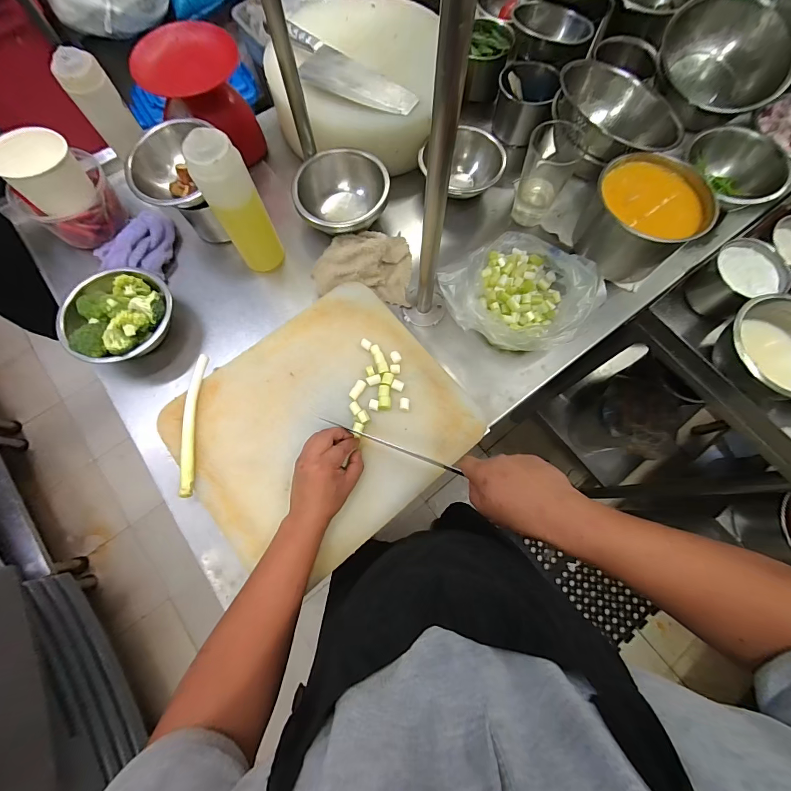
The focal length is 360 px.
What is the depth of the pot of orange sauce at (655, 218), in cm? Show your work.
Opposite edges: (576, 252), (695, 168)
Actual size ≈ 24.3 cm
Size in pixels = √((695 - 576)² + (252 - 168)²) = 146 px
Depth = focal length × actual size / size in pixels = 360 × 24.3 / 146 = 59.9 cm
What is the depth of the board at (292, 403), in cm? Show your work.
Opposite edges: (216, 525), (423, 347)
Actual size ≈ 40.4 cm
Size in pixels = √((423 - 216)² + (525 - 347)²) = 273 px
Depth = focal length × actual size / size in pixels = 360 × 40.4 / 273 = 53.3 cm
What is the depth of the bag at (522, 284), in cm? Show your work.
Opposite edges: (439, 289), (606, 289)
Actual size ≈ 26.5 cm
Size in pixels = 606 - 439 = 167 px
Depth = focal length × actual size / size in pixels = 360 × 26.5 / 167 = 57.1 cm
